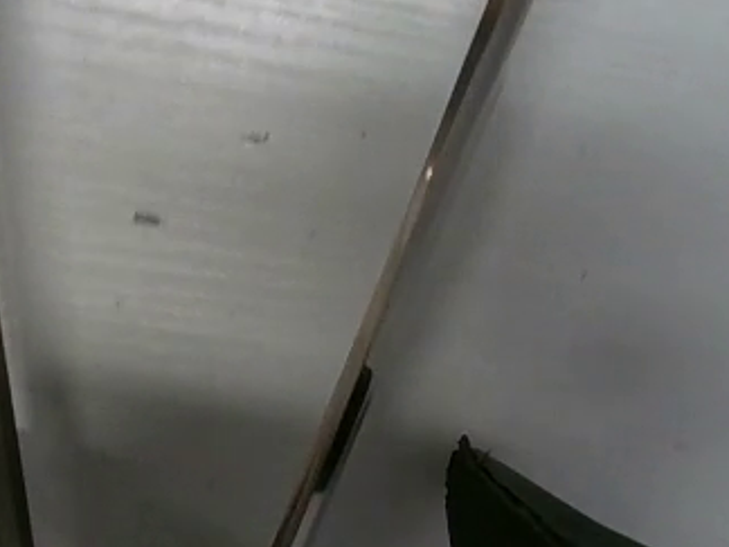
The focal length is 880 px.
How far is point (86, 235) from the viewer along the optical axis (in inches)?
5.57

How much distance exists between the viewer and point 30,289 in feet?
0.469

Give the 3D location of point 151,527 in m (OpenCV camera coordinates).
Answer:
(-0.038, 0.046, 0.153)

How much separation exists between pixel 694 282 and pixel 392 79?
5.7 centimetres

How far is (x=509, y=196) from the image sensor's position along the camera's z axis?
0.142 meters

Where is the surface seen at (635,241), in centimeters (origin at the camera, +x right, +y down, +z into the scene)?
(4.1, -0.4, 14.4)

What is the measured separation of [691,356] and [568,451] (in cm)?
2.5

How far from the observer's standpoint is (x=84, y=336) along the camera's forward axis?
0.145 metres

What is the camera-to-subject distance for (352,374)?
148 mm

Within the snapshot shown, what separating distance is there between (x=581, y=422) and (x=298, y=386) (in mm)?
47

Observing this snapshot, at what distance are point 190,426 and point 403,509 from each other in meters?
0.040

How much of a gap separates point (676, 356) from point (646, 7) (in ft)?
0.175

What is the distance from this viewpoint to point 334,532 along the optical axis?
0.154 meters

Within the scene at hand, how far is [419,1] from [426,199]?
29 millimetres

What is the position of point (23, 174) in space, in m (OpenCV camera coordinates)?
(-0.055, -0.016, 0.139)

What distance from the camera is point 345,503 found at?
0.153m

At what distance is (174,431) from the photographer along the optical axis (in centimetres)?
14.9

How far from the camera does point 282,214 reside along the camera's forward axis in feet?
0.465
